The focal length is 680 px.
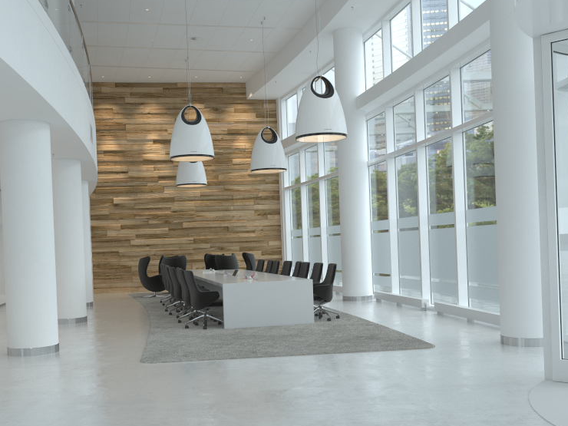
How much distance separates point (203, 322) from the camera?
1181 cm

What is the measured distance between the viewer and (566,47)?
6.20 metres

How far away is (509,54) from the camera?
8385 mm

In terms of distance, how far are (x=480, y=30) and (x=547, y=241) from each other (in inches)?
186

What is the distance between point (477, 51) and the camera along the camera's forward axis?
35.5 ft

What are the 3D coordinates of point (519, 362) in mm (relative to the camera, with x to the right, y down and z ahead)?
(2466, 1573, 7164)

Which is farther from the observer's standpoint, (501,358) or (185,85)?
(185,85)

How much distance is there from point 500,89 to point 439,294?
530cm

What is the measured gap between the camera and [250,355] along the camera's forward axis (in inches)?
320

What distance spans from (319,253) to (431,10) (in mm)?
8763

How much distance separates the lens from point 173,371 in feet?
23.8

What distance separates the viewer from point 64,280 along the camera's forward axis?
1252 centimetres

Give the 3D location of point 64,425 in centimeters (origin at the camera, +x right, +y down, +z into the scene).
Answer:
(-170, 164, 511)

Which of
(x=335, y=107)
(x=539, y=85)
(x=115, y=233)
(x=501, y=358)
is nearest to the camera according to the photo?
(x=539, y=85)

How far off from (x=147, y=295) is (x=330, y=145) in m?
6.60

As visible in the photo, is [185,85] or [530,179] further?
[185,85]

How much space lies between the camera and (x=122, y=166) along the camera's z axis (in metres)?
21.6

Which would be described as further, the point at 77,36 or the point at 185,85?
the point at 185,85

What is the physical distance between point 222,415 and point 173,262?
12.6 m

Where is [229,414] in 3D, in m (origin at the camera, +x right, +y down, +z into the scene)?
(-0.43, 1.60, 5.30)

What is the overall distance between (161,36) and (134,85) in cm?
485

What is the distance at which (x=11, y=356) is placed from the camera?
872 centimetres

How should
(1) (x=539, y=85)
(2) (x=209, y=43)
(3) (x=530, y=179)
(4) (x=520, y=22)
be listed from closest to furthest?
(4) (x=520, y=22)
(1) (x=539, y=85)
(3) (x=530, y=179)
(2) (x=209, y=43)
